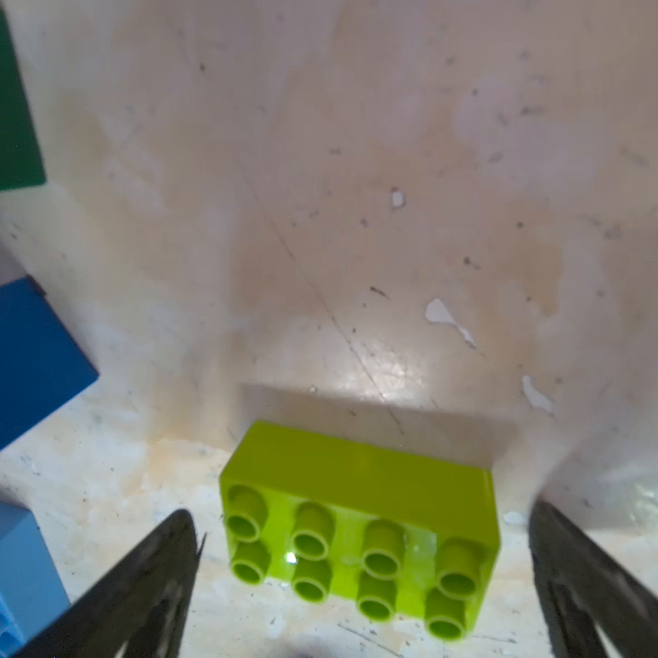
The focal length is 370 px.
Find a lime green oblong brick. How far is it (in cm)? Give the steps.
Location: (360, 524)
Edge pixels: (219, 484), (495, 564)
Size in the image = √((495 - 219)² + (564 - 484)²) = 287 px
Physical size ≈ 6.5 cm
Distance = focal length × physical size / size in the image = 370 × 6.5 / 287 = 8.4 cm
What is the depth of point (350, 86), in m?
0.07
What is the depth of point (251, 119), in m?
0.07
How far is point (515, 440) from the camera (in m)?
0.09
